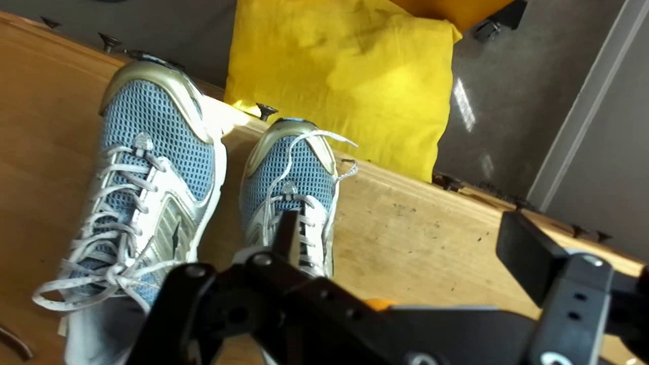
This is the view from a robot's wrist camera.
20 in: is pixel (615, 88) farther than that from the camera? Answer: Yes
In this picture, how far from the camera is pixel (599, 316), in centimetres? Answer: ~8 cm
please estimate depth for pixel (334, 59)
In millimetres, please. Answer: ~590 mm
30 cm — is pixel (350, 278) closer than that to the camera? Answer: No
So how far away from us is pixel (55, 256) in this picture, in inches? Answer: ~17 in
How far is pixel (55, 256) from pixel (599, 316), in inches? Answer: ~20 in
